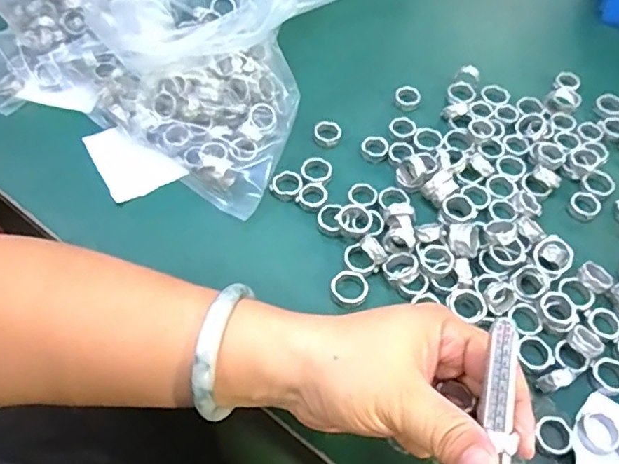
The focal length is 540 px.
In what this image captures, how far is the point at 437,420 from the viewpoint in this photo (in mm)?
222

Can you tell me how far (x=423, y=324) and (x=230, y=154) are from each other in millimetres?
204

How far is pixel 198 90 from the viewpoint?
0.400 metres

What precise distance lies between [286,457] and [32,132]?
69.2 centimetres

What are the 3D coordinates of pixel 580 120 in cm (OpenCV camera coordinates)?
(21.9, -9.0, 43.1)

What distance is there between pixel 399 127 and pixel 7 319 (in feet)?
0.971

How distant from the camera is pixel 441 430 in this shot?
8.66 inches

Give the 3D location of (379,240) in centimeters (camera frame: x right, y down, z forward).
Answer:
(4.7, 0.5, 36.3)

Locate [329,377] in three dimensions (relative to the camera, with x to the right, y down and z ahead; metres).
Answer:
(0.009, 0.064, 0.238)

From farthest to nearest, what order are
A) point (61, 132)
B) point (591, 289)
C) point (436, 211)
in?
point (61, 132), point (436, 211), point (591, 289)

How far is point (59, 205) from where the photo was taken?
0.388 meters

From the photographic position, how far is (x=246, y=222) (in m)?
0.373

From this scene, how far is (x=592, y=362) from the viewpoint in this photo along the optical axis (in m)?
0.314

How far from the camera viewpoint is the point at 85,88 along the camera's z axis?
0.445 meters

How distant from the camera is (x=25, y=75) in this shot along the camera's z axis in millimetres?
434

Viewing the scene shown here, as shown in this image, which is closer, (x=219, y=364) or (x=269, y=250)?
(x=219, y=364)

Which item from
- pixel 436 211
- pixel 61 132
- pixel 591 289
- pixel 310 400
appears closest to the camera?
pixel 310 400

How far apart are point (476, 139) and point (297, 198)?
0.145 meters

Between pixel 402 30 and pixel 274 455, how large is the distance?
713mm

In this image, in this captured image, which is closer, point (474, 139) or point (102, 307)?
point (102, 307)

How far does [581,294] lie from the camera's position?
1.140 feet

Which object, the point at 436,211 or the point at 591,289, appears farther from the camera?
the point at 436,211

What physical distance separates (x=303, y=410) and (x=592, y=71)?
39.7cm
